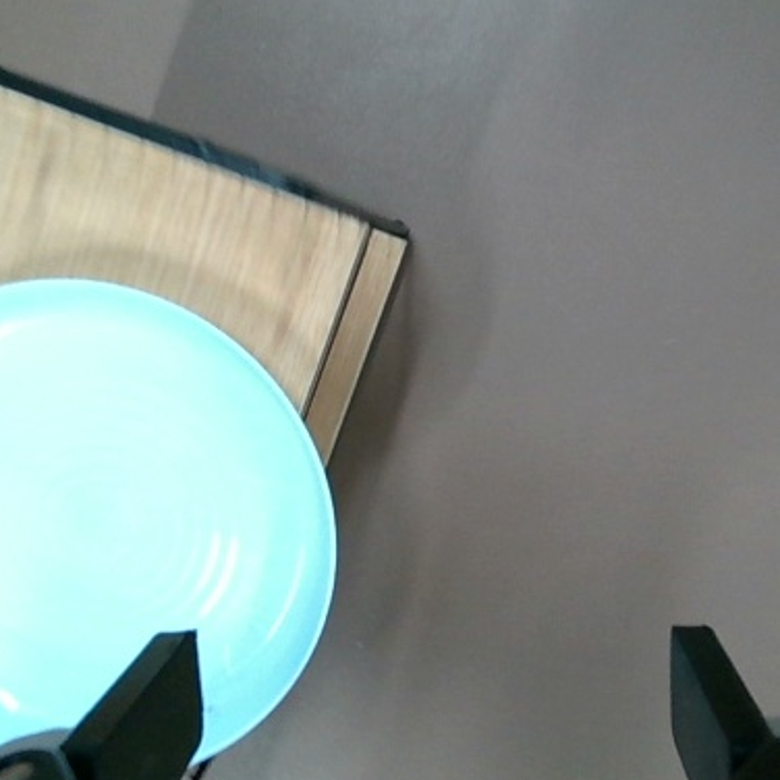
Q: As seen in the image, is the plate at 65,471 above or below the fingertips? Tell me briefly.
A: The plate at 65,471 appears above the fingertips in the image.
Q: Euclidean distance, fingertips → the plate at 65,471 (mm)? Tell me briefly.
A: Roughly 198 millimetres.
